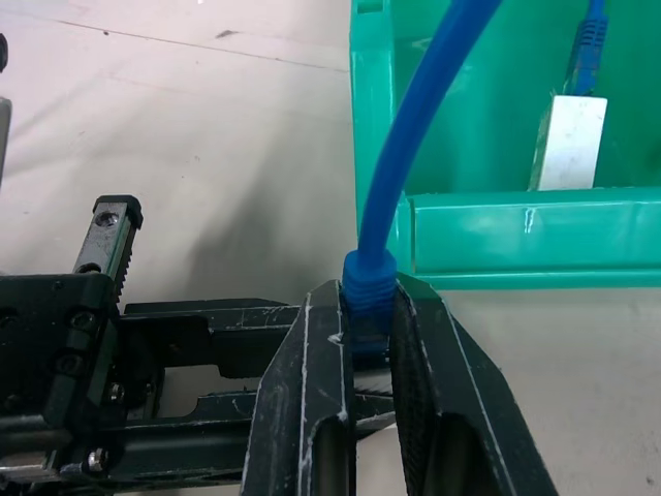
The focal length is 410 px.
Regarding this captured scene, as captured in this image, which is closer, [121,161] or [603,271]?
[603,271]

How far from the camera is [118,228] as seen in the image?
0.113m

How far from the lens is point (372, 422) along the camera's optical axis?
0.097 meters

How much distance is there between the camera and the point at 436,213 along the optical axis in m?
0.104

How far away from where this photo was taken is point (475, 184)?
0.522 feet

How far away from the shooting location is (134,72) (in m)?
0.210

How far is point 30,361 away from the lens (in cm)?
8.6

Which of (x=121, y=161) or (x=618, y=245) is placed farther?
(x=121, y=161)

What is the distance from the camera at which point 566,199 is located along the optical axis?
0.101 m

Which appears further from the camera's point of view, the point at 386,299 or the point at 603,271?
the point at 603,271

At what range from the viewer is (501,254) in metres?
0.109

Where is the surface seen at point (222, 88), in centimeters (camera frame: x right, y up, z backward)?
(-5.0, 7.8, -19.8)

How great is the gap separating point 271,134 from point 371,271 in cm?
12.1

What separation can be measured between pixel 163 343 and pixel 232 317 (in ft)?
0.077

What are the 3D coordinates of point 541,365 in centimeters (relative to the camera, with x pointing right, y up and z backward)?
(6.3, -3.4, -11.7)

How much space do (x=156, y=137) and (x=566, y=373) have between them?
0.606ft

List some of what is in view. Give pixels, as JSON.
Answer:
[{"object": "blue cable", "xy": [413, 156]}]

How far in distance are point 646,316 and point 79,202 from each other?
0.210 m
